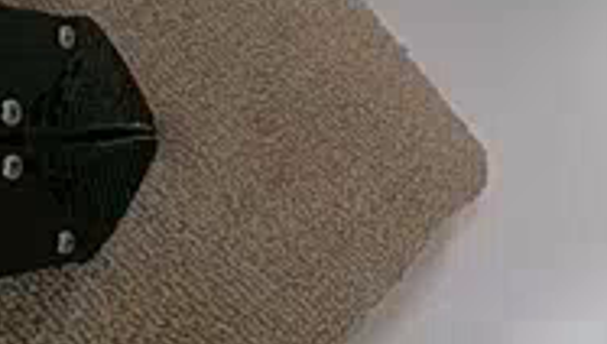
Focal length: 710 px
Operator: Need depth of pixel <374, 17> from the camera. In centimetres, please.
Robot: Roughly 27.1 centimetres.
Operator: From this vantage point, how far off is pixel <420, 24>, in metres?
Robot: Estimated at 0.280 metres.
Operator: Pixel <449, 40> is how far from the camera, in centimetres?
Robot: Looks like 28.4 centimetres.
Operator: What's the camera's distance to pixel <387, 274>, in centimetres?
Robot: The depth is 23.5 centimetres.
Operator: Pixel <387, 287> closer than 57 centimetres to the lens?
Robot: Yes.
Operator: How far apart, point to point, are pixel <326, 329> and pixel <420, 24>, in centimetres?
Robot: I get 13.0 centimetres.
